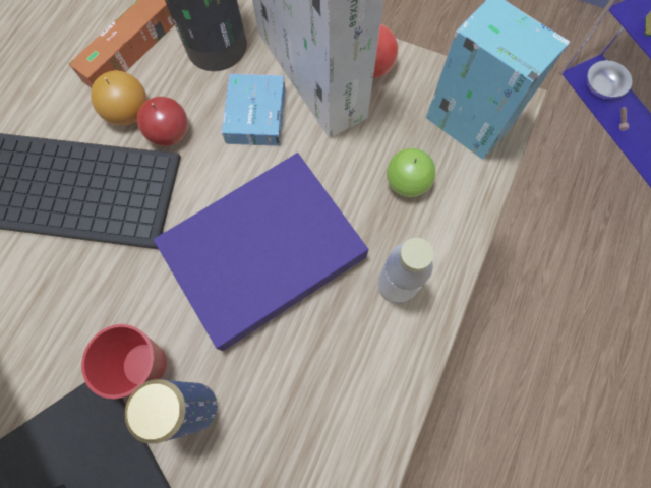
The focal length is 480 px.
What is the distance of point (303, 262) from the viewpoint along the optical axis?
547mm

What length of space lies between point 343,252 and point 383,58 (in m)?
0.262

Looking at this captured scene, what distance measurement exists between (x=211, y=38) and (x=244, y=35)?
0.071 metres

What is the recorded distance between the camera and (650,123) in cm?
156.8

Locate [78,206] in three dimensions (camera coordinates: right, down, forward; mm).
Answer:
(-311, -47, 591)

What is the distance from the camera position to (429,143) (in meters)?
0.633

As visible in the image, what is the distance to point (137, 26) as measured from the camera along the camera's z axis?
0.645 meters

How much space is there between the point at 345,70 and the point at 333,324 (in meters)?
0.287

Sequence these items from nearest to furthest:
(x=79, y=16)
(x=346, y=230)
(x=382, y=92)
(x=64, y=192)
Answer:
1. (x=346, y=230)
2. (x=64, y=192)
3. (x=382, y=92)
4. (x=79, y=16)

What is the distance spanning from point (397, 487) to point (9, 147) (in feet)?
2.085

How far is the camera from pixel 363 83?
22.14 inches

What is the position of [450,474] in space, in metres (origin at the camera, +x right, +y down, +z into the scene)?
(0.328, 0.606, 1.265)

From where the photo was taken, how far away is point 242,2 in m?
0.706

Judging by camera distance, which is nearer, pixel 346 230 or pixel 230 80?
pixel 346 230

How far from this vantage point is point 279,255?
0.550 m

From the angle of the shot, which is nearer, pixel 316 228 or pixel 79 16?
pixel 316 228

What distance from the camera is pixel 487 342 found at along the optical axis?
4.487 ft
